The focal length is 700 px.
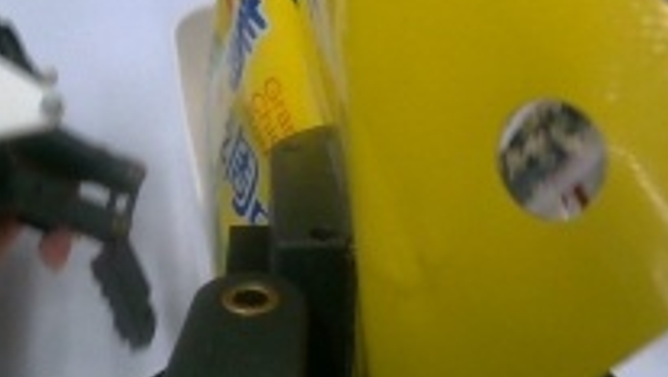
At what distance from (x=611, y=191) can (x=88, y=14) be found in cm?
45.6

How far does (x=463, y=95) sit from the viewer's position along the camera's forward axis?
6.2 centimetres

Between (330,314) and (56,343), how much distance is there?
0.280 metres

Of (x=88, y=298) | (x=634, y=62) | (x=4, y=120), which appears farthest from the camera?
(x=88, y=298)

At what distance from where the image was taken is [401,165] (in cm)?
6.9

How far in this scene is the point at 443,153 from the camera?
6.5cm

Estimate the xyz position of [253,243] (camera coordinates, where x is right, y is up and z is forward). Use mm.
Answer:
(-11, -7, 91)

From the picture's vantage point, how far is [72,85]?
16.35 inches

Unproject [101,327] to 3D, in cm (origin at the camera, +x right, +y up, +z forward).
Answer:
(-11.2, -6.7, 33.1)

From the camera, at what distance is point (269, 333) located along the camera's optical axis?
0.068 metres

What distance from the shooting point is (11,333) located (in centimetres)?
32.2

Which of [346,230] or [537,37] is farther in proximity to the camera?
[346,230]

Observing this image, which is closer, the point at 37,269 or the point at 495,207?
the point at 495,207

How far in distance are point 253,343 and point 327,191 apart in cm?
2.7

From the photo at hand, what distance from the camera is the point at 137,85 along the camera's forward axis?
0.422 metres

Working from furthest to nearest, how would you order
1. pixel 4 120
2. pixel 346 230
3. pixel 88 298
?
pixel 88 298
pixel 4 120
pixel 346 230

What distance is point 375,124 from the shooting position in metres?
0.071

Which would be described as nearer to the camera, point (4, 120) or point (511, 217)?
point (511, 217)

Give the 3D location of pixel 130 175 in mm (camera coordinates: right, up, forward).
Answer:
(-81, 5, 271)

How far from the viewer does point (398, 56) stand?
0.219ft

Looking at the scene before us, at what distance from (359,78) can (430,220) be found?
1.6 cm

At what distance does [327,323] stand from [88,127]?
351mm
